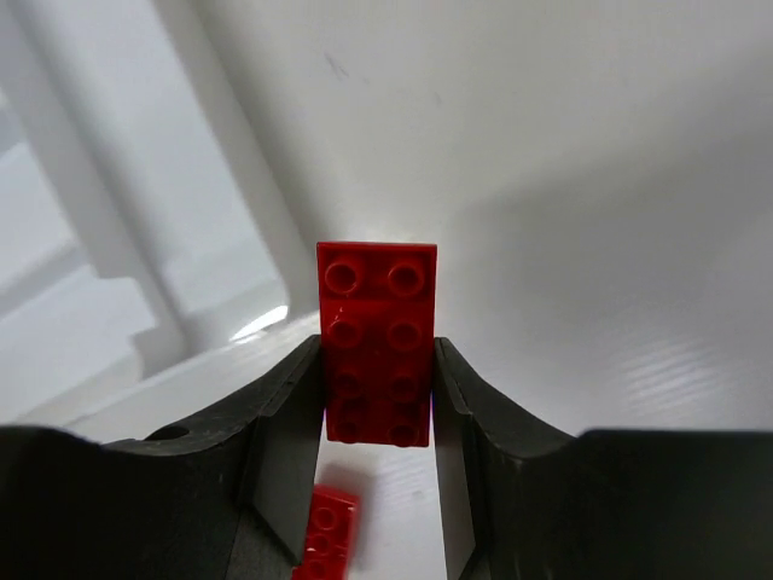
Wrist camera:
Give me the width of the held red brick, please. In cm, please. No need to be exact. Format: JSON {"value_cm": 3}
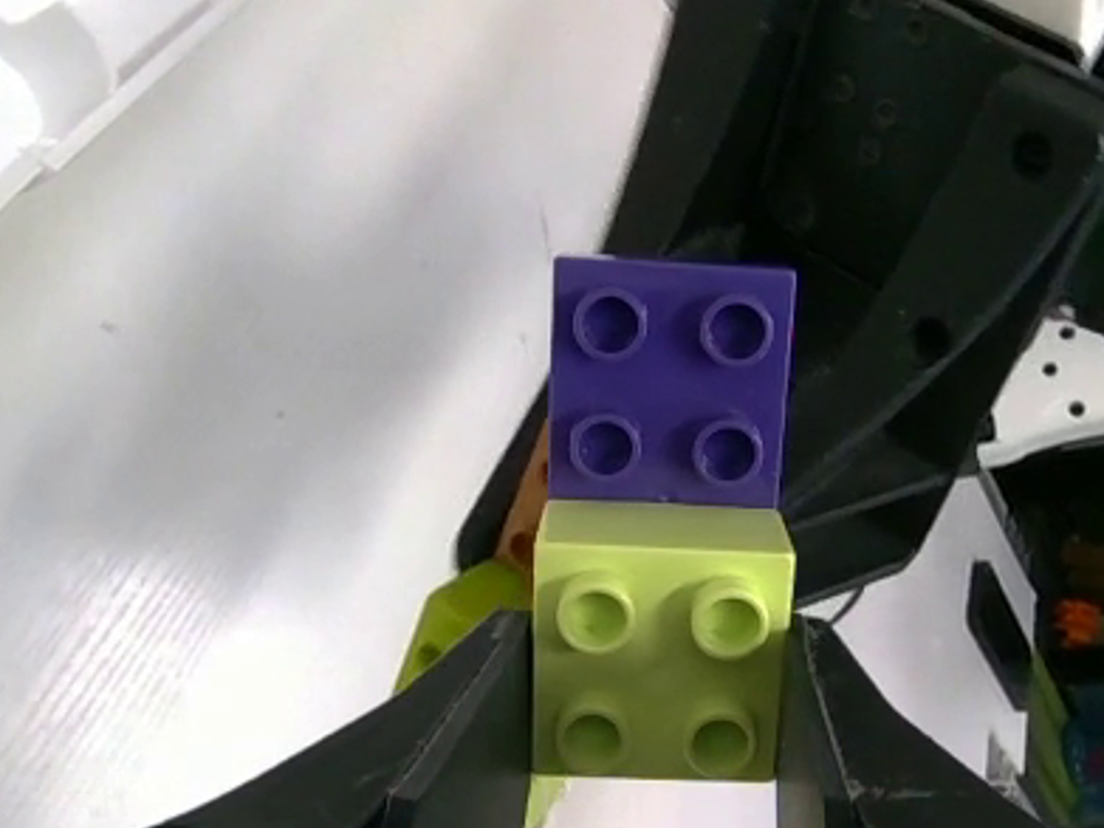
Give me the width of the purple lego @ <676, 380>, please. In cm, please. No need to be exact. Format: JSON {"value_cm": 3}
